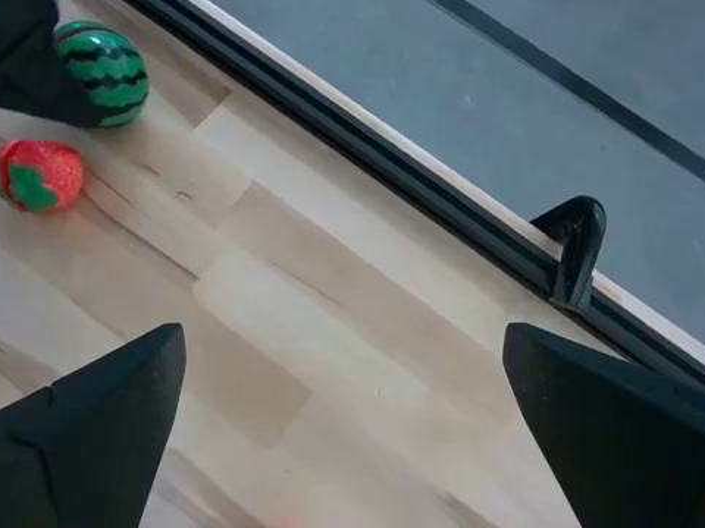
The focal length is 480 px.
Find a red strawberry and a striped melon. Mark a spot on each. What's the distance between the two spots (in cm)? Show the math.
Red strawberry: at (37, 167), depth ≈ 26.6 cm
Striped melon: at (99, 52), depth ≈ 27.6 cm
Offset in the image plane ≈ 7.6 cm
Depth offset = 27.6 - 26.6 = 1.0 cm
Distance = √(offset in the image plane² + depth offset²) = √(7.6² + 1.0²) = 7.7 cm
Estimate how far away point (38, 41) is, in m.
0.202
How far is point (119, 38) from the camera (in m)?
0.288
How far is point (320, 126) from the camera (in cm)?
32.5
